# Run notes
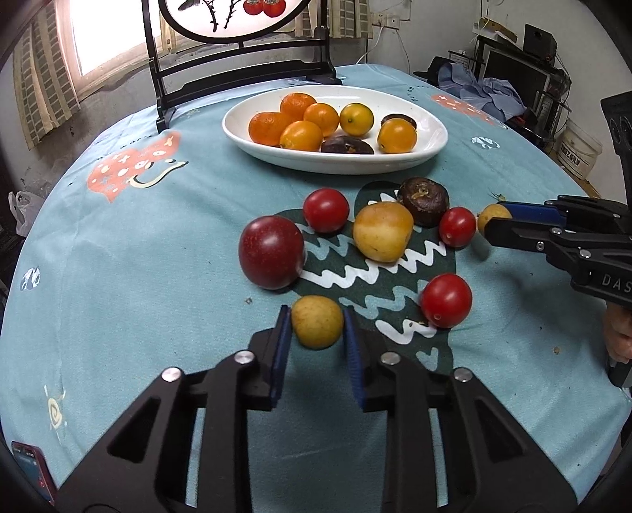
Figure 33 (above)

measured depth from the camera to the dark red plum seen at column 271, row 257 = 11.8 centimetres.
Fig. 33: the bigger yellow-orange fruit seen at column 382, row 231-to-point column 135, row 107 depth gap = 55.4 centimetres.
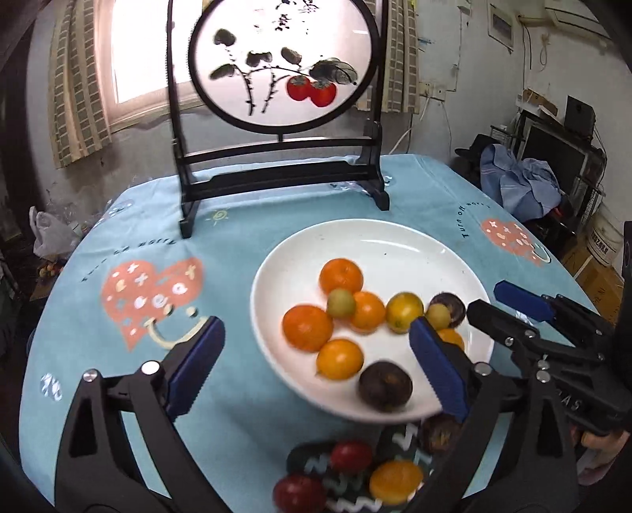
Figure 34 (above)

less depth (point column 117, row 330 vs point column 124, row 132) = Point column 117, row 330.
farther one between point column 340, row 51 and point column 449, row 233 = Point column 449, row 233.
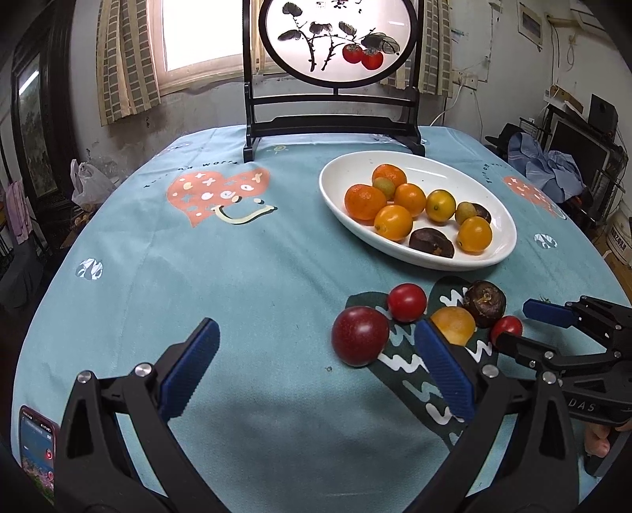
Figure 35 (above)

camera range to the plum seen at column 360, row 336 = 13.6 centimetres.
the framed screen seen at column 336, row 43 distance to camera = 33.4 centimetres.
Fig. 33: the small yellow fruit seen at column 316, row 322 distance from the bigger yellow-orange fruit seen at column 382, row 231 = 6.2 centimetres.
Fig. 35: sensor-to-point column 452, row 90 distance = 76.7 centimetres.
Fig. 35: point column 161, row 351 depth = 14.7 centimetres.
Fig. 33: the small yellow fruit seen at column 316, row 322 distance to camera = 10.7 centimetres.
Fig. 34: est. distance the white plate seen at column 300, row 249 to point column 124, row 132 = 103.2 centimetres.
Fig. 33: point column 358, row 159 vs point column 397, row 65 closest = Point column 358, row 159.
